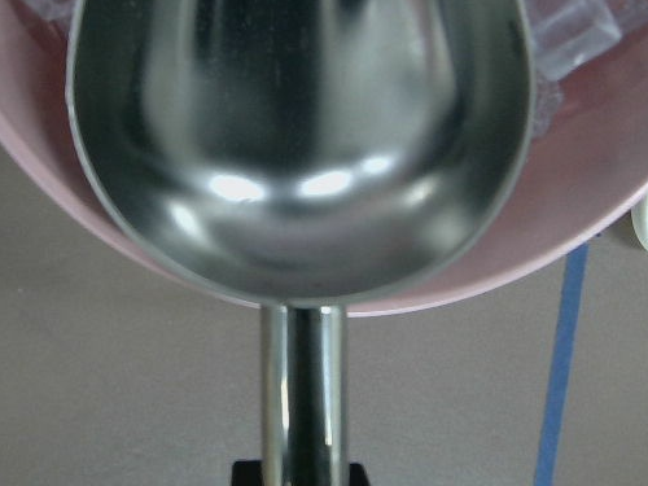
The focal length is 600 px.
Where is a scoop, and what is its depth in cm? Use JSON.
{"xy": [300, 74], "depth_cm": 14.1}
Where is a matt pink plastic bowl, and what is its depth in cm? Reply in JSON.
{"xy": [596, 162], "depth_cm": 16.1}
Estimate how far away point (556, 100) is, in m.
0.176
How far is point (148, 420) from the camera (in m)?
0.244
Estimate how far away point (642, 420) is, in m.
0.293
